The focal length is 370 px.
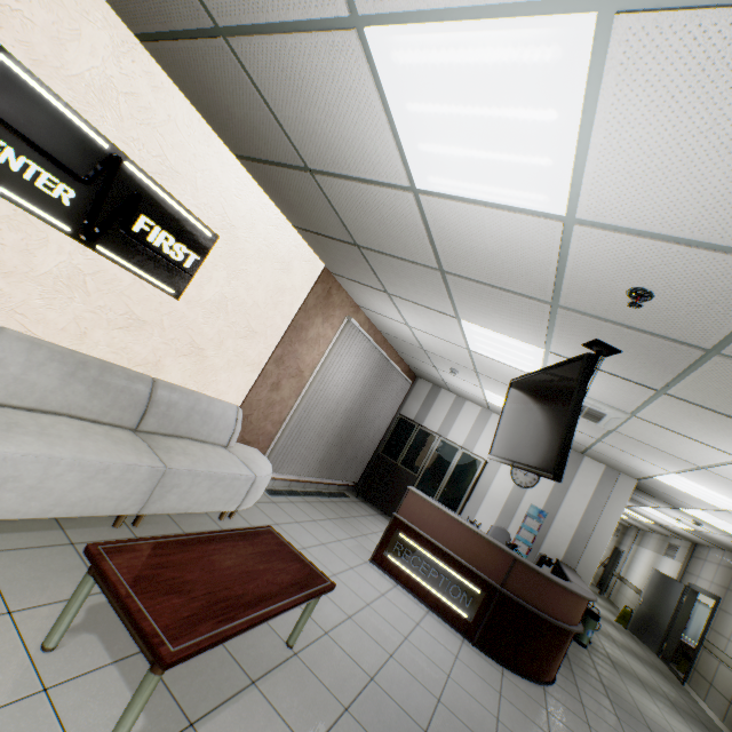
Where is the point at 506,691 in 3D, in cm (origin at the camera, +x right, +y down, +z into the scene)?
(149, 347, 390)

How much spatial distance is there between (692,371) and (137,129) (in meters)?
4.57

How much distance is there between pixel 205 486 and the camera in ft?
11.7

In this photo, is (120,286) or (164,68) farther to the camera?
(120,286)

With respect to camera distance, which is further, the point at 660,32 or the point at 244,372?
the point at 244,372

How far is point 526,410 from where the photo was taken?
3145 mm

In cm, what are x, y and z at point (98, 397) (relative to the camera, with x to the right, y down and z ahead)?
(-223, 26, 305)

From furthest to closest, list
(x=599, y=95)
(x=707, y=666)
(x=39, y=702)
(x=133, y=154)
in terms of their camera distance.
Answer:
(x=707, y=666) → (x=133, y=154) → (x=39, y=702) → (x=599, y=95)

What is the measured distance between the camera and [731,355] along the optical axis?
233 cm

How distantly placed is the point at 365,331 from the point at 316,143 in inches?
163

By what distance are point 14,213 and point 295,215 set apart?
2.27 m

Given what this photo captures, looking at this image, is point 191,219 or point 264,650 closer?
point 264,650

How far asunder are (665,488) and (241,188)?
27.1 ft

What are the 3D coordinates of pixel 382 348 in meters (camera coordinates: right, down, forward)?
(0.33, -0.36, 7.39)

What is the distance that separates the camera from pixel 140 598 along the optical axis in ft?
5.72

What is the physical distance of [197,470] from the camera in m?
3.42

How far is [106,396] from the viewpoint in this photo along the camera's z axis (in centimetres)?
311

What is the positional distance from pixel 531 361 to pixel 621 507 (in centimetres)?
497

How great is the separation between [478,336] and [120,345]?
3.75 m

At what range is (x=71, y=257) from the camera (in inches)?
109

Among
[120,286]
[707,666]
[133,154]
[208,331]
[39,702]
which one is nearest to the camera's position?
[39,702]

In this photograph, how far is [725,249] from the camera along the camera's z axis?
170 centimetres

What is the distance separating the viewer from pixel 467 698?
11.2 feet
